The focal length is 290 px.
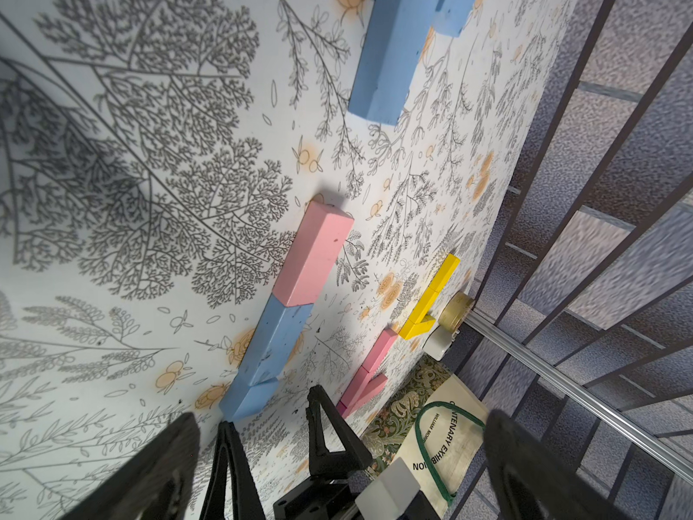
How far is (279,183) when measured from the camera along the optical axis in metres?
0.142

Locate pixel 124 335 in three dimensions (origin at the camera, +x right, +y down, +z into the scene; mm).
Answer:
(-94, 30, 121)

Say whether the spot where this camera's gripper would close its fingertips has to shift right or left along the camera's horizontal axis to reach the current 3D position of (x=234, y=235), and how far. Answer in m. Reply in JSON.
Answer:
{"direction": "left", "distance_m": 0.051}

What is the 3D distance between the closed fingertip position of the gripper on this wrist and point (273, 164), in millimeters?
104

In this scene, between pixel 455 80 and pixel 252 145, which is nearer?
pixel 252 145

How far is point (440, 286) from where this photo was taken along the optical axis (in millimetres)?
475

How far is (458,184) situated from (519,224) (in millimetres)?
379

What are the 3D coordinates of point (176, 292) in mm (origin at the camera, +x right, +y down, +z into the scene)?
(-77, 14, 130)

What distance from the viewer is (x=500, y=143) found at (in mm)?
371

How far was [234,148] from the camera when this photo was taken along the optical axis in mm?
116

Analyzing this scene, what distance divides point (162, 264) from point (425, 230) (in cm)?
27.3

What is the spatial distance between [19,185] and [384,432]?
82.5cm

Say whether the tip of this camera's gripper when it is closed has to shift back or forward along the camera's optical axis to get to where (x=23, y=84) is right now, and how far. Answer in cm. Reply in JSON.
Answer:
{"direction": "back", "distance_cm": 2.8}

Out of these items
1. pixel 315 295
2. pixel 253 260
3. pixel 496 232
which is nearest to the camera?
pixel 253 260

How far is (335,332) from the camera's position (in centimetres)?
28.9

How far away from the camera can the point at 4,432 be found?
10.4 cm

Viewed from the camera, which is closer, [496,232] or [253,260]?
[253,260]

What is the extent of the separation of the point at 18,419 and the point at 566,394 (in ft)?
3.749

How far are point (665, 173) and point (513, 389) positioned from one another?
0.708m

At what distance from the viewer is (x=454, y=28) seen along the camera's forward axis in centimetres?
16.0

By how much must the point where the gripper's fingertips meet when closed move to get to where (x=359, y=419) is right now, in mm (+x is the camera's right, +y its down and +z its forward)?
(29, 267, 528)

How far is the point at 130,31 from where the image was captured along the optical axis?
7.7cm

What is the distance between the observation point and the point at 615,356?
71.1 centimetres

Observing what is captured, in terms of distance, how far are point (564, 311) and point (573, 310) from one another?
24 millimetres

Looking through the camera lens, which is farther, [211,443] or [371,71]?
[211,443]

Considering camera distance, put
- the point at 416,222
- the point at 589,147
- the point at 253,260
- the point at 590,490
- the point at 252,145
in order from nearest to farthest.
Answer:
the point at 590,490
the point at 252,145
the point at 253,260
the point at 416,222
the point at 589,147

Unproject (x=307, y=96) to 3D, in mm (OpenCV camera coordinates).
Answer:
(-18, -68, 130)
